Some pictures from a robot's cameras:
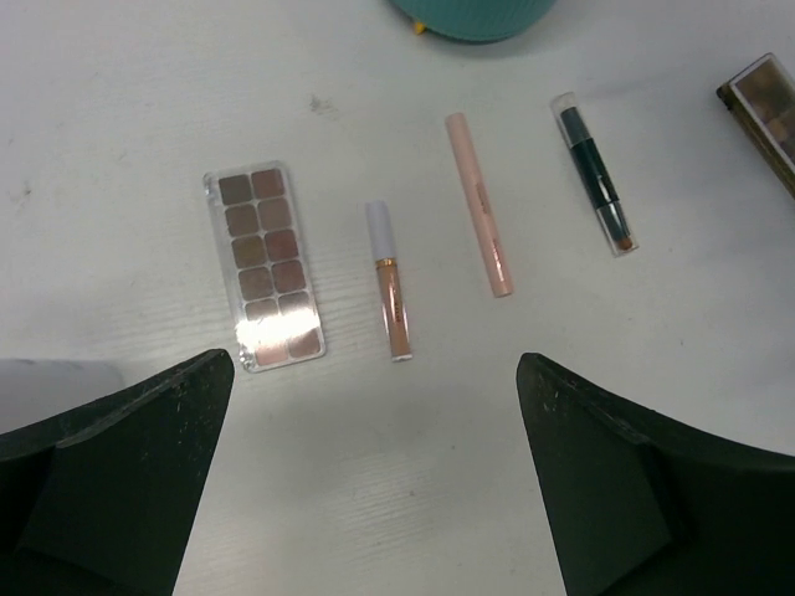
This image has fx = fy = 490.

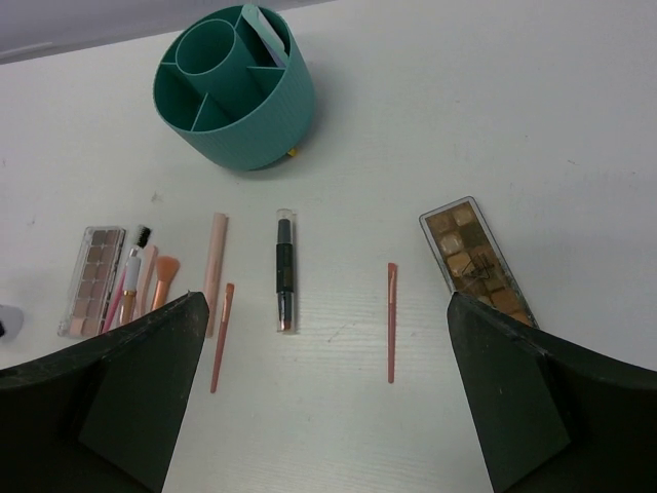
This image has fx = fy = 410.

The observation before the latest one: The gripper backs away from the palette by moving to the right.
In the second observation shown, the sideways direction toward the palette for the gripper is right.
